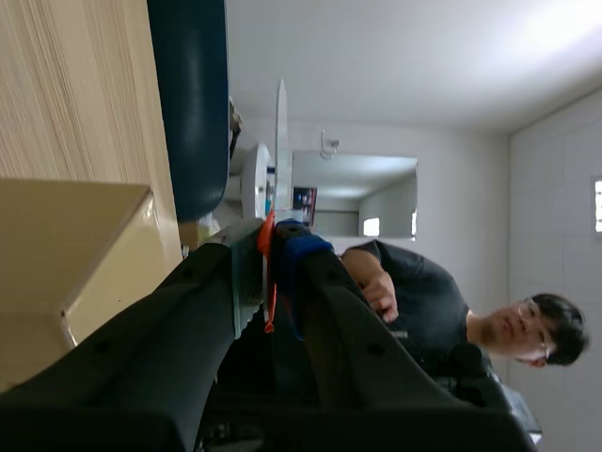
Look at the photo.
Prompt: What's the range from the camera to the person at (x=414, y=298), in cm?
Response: 104.5 centimeters.

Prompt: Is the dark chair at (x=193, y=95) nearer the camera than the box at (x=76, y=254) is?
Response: No.

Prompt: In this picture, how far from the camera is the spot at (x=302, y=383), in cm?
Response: 91.0 centimeters.

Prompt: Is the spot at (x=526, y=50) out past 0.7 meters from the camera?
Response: Yes.

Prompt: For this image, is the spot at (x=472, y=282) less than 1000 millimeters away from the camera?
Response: No.

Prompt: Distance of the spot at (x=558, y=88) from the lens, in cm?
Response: 197.0 centimeters.

